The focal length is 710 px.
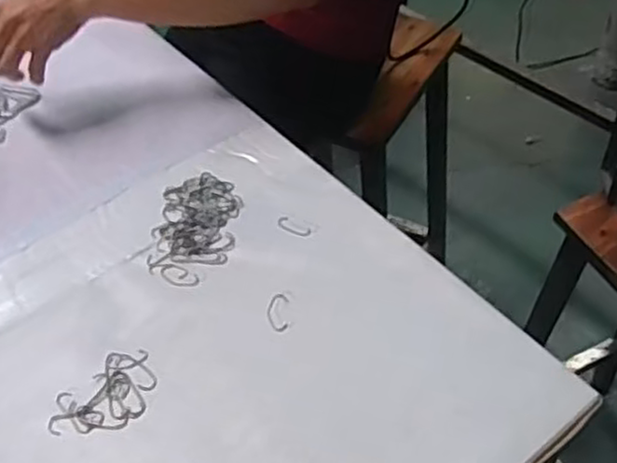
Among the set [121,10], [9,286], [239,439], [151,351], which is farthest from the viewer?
[121,10]

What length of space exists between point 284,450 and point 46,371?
0.213 m

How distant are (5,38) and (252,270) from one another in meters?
0.337

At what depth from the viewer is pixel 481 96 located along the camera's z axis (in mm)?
1998

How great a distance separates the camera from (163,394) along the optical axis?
0.567 m

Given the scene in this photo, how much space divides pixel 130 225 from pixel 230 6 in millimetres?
242

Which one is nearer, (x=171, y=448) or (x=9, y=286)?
(x=171, y=448)

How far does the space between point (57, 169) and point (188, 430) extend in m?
0.343

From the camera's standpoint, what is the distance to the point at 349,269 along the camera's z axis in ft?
2.077

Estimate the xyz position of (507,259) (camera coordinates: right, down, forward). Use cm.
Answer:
(45.1, 6.4, 158.9)

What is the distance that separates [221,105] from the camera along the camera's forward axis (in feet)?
2.639

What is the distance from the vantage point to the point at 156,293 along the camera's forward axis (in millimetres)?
634

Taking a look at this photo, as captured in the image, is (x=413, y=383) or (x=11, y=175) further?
(x=11, y=175)

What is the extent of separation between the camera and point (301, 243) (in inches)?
26.01

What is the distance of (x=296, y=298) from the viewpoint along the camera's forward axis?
24.31 inches

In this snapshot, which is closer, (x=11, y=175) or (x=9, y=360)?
(x=9, y=360)

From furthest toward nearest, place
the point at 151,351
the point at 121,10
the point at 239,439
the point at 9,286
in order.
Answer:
1. the point at 121,10
2. the point at 9,286
3. the point at 151,351
4. the point at 239,439

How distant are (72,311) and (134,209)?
0.395 feet

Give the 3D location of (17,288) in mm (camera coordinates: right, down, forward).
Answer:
(-261, 52, 653)

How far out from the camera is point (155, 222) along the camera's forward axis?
2.256 ft

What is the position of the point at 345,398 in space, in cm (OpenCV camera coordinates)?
(2.9, 13.0, 55.0)

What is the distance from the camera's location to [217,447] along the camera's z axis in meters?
0.529

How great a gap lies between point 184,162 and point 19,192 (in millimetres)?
165
